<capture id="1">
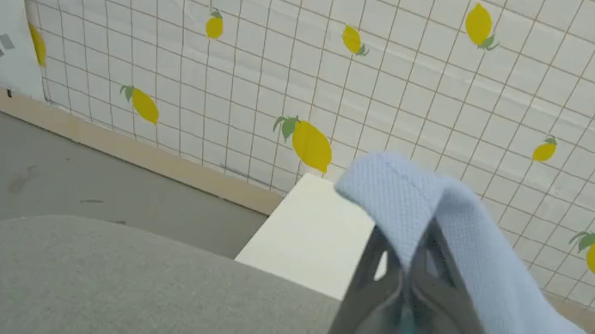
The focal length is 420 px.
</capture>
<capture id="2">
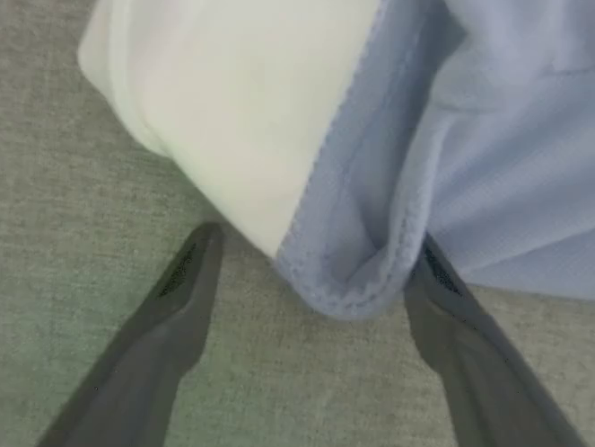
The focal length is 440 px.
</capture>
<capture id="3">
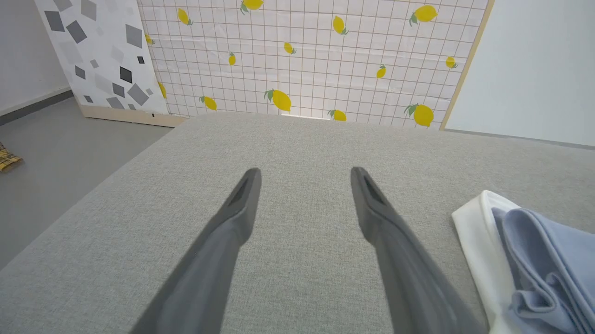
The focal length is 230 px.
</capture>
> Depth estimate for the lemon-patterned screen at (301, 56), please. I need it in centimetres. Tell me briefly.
Estimated at 89.1 cm.
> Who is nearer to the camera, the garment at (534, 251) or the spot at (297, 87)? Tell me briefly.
The garment at (534, 251) is closer to the camera.
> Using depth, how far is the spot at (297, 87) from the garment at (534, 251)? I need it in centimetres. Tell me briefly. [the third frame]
It's about 90.2 cm.
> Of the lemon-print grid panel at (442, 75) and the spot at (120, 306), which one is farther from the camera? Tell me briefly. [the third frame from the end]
Looks like the lemon-print grid panel at (442, 75).
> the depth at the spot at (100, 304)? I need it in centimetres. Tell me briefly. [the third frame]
17.9 cm or so.
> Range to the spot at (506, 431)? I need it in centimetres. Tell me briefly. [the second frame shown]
Its depth is about 6.3 cm.
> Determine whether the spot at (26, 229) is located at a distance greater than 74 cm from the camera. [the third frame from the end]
nope
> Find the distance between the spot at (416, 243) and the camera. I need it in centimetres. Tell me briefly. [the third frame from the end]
It's 8.5 cm away.
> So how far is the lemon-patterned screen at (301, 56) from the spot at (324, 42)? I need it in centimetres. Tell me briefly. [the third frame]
Looks like 10.3 cm.
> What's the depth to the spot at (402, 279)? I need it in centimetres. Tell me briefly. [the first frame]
8.0 cm.
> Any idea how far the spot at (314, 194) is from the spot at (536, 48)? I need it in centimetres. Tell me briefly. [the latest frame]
About 123.8 cm apart.
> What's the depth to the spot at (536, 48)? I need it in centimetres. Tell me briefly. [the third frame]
It's about 87.3 cm away.
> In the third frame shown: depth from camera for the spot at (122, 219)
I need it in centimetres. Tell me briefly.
Maybe 25.0 cm.
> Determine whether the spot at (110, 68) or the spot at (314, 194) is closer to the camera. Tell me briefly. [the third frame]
The spot at (314, 194) is the nearer one.
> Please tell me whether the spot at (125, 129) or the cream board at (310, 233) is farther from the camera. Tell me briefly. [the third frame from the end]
The spot at (125, 129) sits farther back.
